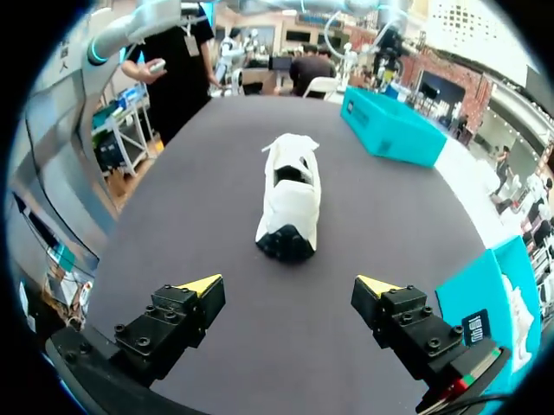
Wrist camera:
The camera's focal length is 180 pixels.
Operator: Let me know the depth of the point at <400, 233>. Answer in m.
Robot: 0.313 m
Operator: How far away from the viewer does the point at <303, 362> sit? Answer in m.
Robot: 0.167 m
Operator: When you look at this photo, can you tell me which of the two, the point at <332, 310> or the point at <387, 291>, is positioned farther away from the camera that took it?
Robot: The point at <332, 310>
